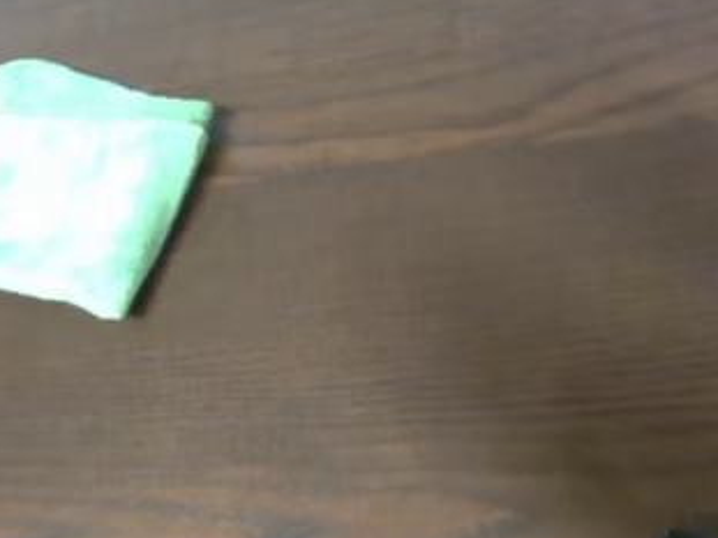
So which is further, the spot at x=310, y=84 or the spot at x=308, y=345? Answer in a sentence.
Of the two, the spot at x=310, y=84 and the spot at x=308, y=345, the farther is the spot at x=310, y=84.
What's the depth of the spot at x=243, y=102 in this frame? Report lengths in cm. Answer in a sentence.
Measured from the camera, the spot at x=243, y=102 is 42cm away.
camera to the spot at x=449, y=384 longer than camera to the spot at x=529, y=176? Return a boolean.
false
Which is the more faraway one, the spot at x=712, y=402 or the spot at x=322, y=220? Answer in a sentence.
Looking at the spot at x=712, y=402 and the spot at x=322, y=220, the one further back is the spot at x=322, y=220.
